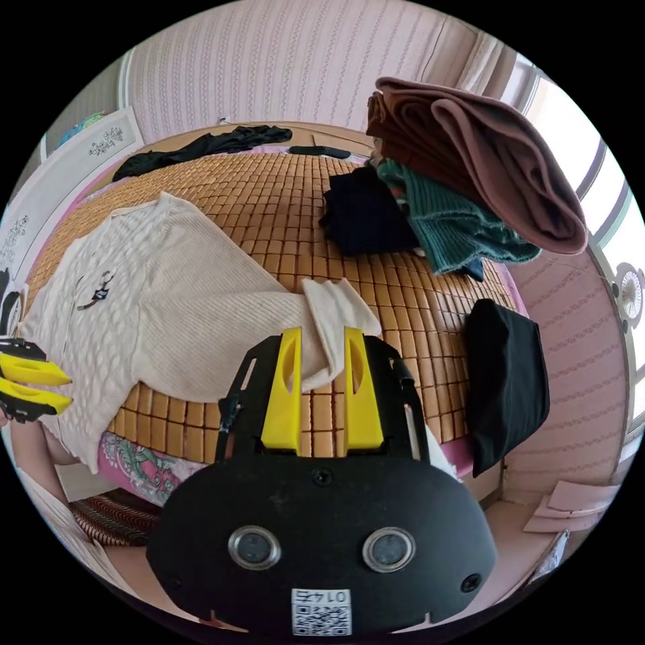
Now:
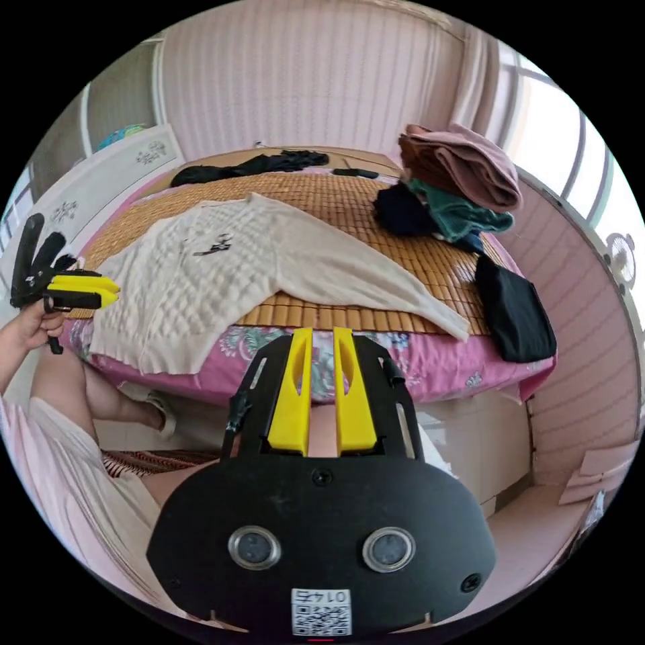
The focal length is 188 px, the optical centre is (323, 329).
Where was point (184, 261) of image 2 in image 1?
[71, 318]
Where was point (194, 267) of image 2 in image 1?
[76, 330]
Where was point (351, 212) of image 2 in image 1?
[287, 212]
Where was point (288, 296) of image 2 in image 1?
[151, 391]
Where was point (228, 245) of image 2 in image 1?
[106, 291]
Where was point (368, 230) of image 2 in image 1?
[302, 246]
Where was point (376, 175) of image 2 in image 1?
[347, 154]
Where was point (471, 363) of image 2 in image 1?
hidden
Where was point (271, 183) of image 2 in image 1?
[203, 170]
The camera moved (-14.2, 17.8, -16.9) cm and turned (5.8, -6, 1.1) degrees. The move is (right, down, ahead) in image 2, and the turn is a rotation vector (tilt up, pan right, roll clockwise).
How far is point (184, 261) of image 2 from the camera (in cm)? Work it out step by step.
Match in image 1: (71, 318)
Lens distortion: too large to triangulate
Depth ≈ 38.1 cm
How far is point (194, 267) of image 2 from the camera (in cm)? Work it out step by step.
Match in image 1: (76, 330)
Lens distortion: too large to triangulate
Depth ≈ 37.3 cm
